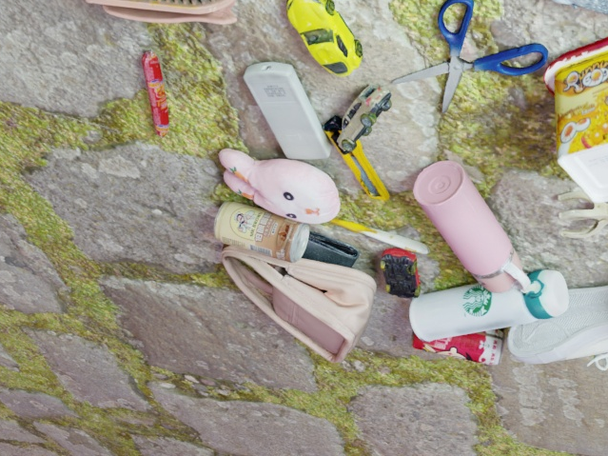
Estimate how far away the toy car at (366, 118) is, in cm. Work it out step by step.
Opposite edges: (384, 88), (337, 146)
Physical size across the view ~ 8.2 cm
Size in the image = sqrt((384 - 337)**2 + (146 - 88)**2) = 75 px
Focal length ~ 870 px
Distance from the camera = focal length * physical size / size in the image = 870 * 8.2 / 75 = 95.1 cm
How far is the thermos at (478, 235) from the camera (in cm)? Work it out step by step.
Opposite edges: (437, 162), (525, 291)
Physical size across the view ~ 18.6 cm
Size in the image = sqrt((525 - 437)**2 + (291 - 162)**2) = 156 px
Distance from the camera = focal length * physical size / size in the image = 870 * 18.6 / 156 = 103.7 cm
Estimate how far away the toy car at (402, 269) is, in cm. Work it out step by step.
Opposite edges: (399, 248), (399, 296)
Physical size across the view ~ 6.7 cm
Size in the image = 296 - 248 = 48 px
Distance from the camera = focal length * physical size / size in the image = 870 * 6.7 / 48 = 121.4 cm
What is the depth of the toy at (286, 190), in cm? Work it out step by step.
Opposite edges: (220, 163), (340, 200)
Physical size across the view ~ 15.5 cm
Size in the image = sqrt((340 - 220)**2 + (200 - 163)**2) = 126 px
Distance from the camera = focal length * physical size / size in the image = 870 * 15.5 / 126 = 107.0 cm
